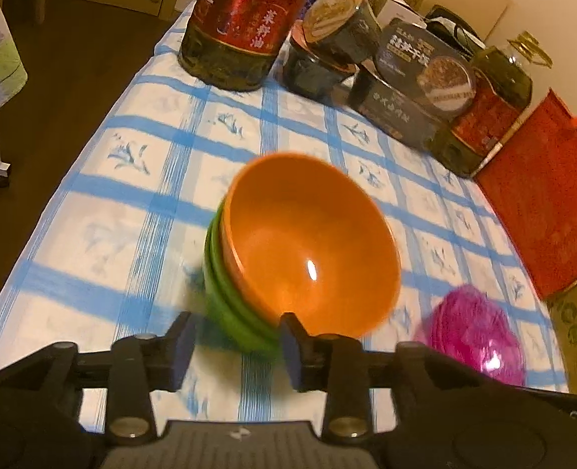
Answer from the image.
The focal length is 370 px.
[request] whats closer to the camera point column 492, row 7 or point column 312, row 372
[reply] point column 312, row 372
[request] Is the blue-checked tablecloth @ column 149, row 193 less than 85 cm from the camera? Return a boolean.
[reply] true
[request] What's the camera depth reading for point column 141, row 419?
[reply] 6.0 cm
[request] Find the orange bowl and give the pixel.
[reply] column 309, row 243
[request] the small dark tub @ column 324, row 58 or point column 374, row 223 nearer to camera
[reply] point column 374, row 223
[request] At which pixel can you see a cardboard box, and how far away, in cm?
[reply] The camera can't see the cardboard box from here.
